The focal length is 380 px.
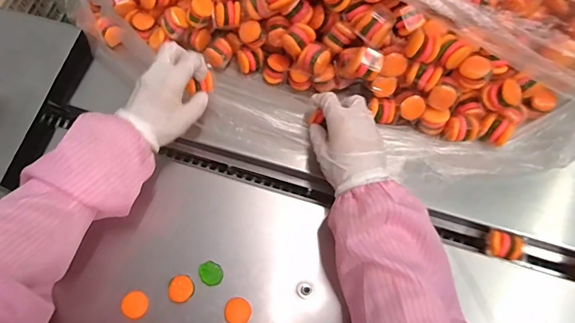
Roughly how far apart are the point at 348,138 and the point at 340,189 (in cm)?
5.3

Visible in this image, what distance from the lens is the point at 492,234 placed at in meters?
0.457

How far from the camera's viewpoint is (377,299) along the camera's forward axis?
34.9 centimetres

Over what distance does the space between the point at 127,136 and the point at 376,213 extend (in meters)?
0.250

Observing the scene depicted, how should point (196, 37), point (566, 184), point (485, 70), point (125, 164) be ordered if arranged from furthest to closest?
point (566, 184), point (196, 37), point (485, 70), point (125, 164)

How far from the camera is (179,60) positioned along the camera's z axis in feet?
1.344

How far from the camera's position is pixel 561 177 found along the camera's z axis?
4.676 feet

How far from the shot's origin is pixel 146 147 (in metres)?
0.380

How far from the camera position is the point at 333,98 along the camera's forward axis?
0.435 m

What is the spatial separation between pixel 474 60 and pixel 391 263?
0.806ft

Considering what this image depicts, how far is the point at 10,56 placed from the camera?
487mm

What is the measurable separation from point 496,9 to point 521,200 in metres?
1.305

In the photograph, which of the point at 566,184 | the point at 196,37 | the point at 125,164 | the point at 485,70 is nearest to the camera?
the point at 125,164

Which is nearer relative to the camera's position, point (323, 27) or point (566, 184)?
point (323, 27)

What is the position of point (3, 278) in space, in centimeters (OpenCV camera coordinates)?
(-24.5, 10.1, 29.9)

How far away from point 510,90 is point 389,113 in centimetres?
12.6

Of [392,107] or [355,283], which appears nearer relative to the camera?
[355,283]

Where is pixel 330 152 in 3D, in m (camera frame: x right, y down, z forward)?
(0.044, -0.008, 0.418)

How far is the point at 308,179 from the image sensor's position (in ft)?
1.575

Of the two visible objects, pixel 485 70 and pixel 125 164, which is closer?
pixel 125 164

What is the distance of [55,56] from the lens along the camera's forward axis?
0.478m

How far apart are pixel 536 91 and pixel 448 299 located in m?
0.268

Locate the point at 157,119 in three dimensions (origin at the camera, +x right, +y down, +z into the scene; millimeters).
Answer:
(-137, -43, 390)
